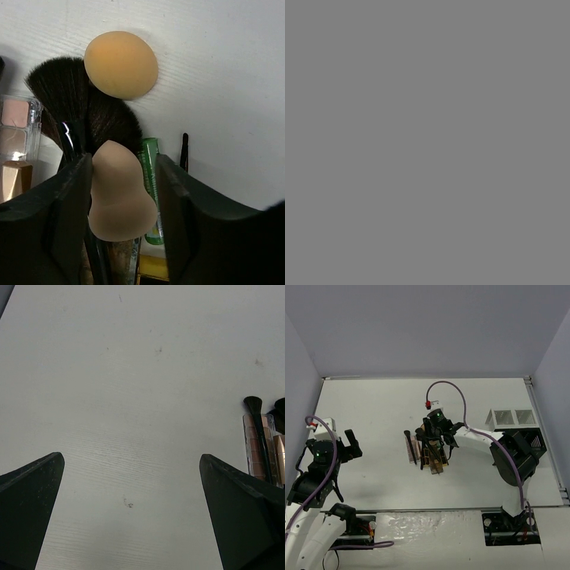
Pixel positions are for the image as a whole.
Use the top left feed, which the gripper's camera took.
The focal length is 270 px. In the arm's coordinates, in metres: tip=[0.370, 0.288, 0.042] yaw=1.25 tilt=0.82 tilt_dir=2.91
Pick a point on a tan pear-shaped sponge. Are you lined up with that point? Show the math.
Tan pear-shaped sponge: at (119, 195)
Going straight down, the gripper lands at: (122, 159)
Gap right in the picture ≈ -0.001 m
Gap up in the picture ≈ -0.019 m
Picture right, in the arm's axes = (cos(yaw), sin(yaw)) = (cos(1.25), sin(1.25)) = (0.315, 0.949)
Picture up, in the arm's axes = (-sin(yaw), cos(yaw)) = (-0.949, 0.315)
Move = gap right · picture right + gap up · picture up = -0.001 · (0.315, 0.949) + (-0.019) · (-0.949, 0.315) = (0.018, -0.007) m
New position = tip + move = (0.370, 0.288) + (0.018, -0.007) = (0.388, 0.281) m
Length of the move = √(0.018² + (-0.007)²) = 0.019 m
Lined up (within 0.02 m)? 0.019 < 0.02, so yes
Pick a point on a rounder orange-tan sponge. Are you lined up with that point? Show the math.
Rounder orange-tan sponge: at (121, 64)
Going straight down, the gripper lands at: (122, 159)
Gap right in the picture ≈ -0.001 m
Gap up in the picture ≈ 0.053 m
Picture right, in the arm's axes = (cos(yaw), sin(yaw)) = (cos(1.25), sin(1.25)) = (0.315, 0.949)
Picture up, in the arm's axes = (-sin(yaw), cos(yaw)) = (-0.949, 0.315)
Move = gap right · picture right + gap up · picture up = -0.001 · (0.315, 0.949) + 0.053 · (-0.949, 0.315) = (-0.051, 0.016) m
New position = tip + move = (0.370, 0.288) + (-0.051, 0.016) = (0.319, 0.304) m
Length of the move = √((-0.051)² + 0.016²) = 0.053 m
Lined up (within 0.02 m)? 0.053 ≥ 0.02, so no
